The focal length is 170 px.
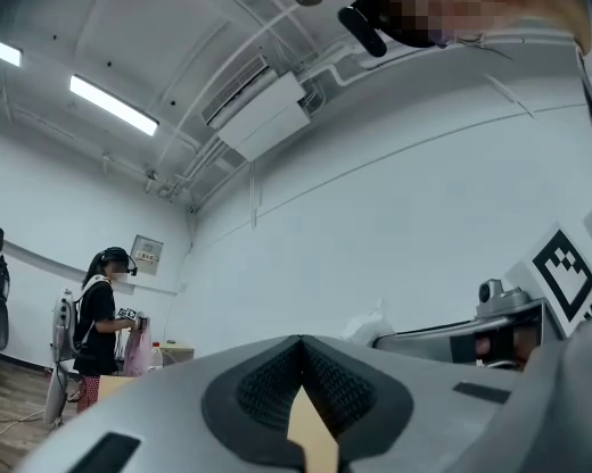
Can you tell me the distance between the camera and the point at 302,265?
1.245 m

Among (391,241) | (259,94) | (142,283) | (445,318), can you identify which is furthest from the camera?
(142,283)

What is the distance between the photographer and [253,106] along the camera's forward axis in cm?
143.5

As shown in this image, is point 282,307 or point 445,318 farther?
point 282,307

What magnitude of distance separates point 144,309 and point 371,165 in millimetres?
3341

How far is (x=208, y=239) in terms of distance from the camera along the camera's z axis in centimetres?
243.9

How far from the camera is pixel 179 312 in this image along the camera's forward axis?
2266 millimetres

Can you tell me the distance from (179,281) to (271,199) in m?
2.159

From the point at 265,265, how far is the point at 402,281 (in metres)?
1.072

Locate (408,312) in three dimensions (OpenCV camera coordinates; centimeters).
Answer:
(57.3, 37.9, 73.0)

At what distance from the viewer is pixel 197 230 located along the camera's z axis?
291.7 cm

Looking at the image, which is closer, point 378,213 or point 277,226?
point 378,213

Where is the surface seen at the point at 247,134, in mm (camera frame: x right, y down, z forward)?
(-518, -1102, 1701)

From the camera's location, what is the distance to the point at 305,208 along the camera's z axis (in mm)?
1446

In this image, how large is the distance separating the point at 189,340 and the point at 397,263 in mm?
2571

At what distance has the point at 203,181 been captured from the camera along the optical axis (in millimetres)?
2692

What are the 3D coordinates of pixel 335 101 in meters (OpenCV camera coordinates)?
(0.461, -1.647, 1.795)

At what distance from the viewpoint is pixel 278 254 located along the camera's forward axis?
1435 millimetres

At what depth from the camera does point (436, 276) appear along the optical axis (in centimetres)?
70.9

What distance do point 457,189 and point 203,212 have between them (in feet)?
11.465

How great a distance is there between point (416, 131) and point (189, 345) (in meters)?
3.357

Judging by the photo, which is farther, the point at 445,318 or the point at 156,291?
the point at 156,291

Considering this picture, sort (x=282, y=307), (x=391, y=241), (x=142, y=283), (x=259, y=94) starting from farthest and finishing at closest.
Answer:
(x=142, y=283) → (x=259, y=94) → (x=282, y=307) → (x=391, y=241)
